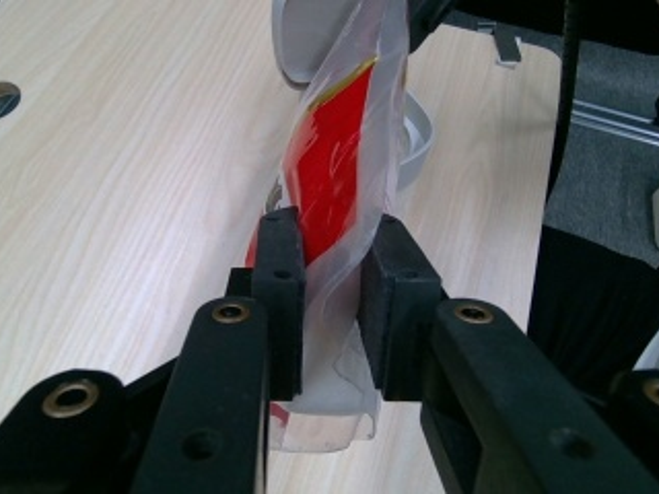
far object the spot at (157, 99) vs the lid seen at (419, 145) - the spot at (157, 99)
straight-line distance the spot at (157, 99) to the lid seen at (419, 145) - 266 mm
deeper object, the spot at (29, 278) vs the spot at (396, 77) - the spot at (29, 278)
the spot at (91, 21) z distance from camera - 460 mm
